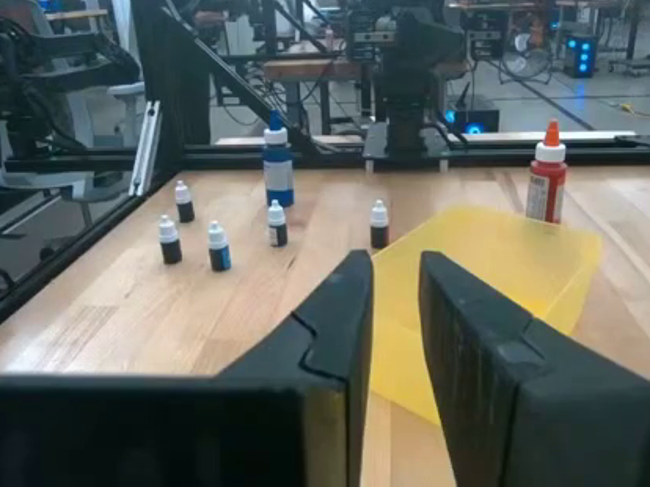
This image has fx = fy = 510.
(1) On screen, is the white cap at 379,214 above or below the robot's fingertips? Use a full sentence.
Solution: The white cap at 379,214 appears above the robot's fingertips in the photo.
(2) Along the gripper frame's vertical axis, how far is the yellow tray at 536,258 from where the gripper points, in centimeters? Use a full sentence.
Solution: The up/down move of the end effector in its own frame that lines it up with the yellow tray at 536,258 is 12.6 centimetres down.
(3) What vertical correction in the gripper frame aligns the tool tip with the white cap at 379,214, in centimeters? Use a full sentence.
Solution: The gripper's vertical error to the white cap at 379,214, expressed in its own frame, is 13.2 centimetres down.
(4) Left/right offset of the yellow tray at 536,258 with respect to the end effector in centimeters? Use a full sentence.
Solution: The side-to-side move that centers the gripper on the yellow tray is 14.0 centimetres right.
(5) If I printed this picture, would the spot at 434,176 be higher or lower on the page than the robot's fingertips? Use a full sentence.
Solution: In the picture, the spot at 434,176 appears higher than the robot's fingertips.
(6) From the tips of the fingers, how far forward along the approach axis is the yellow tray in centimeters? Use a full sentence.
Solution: The axial distance from the jaws to the yellow tray is 26.7 centimetres.
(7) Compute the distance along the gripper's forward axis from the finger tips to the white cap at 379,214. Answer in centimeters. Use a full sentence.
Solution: The remaining forward travel before the fingers are even with the white cap at 379,214 is 37.9 centimetres.
